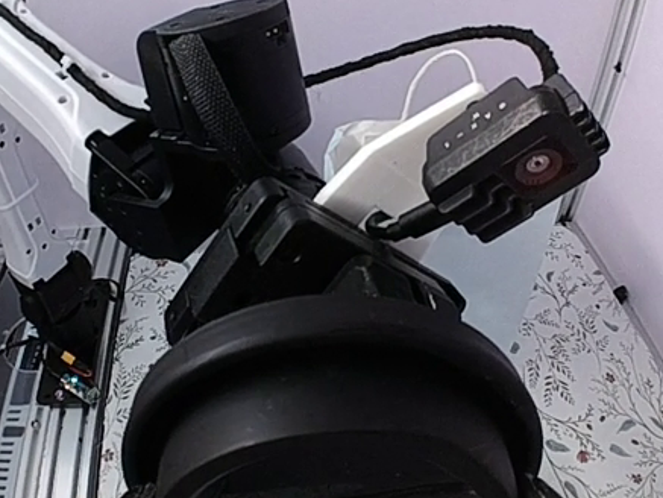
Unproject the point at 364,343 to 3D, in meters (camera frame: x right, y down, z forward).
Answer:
(0.005, 0.015, 0.083)

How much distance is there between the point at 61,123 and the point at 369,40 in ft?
1.513

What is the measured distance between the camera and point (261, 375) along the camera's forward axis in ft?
0.270

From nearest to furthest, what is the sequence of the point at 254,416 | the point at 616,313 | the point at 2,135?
the point at 254,416 < the point at 2,135 < the point at 616,313

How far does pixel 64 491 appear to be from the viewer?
45.6cm

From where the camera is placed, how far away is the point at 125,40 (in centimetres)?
57.3

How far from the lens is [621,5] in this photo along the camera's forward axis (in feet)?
1.999

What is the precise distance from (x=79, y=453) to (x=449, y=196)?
1.703ft

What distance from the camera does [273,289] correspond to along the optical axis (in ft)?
0.496

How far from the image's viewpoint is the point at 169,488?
78mm

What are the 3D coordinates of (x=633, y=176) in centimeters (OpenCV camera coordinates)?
(44.5, -10.6, 66.9)

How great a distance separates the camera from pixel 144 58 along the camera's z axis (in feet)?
0.689

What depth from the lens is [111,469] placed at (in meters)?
0.481

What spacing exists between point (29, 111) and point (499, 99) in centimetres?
27.2

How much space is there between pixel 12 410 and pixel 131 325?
19.0 centimetres

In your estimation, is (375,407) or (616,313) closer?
(375,407)

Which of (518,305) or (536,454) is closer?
(536,454)

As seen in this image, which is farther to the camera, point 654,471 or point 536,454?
point 654,471

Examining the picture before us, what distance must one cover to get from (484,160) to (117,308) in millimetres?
612

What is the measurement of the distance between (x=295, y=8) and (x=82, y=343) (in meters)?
0.483

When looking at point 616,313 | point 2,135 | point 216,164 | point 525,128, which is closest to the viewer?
point 525,128

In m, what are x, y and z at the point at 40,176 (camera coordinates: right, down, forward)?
(-0.435, -0.107, 0.684)

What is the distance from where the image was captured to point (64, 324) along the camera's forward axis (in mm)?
537
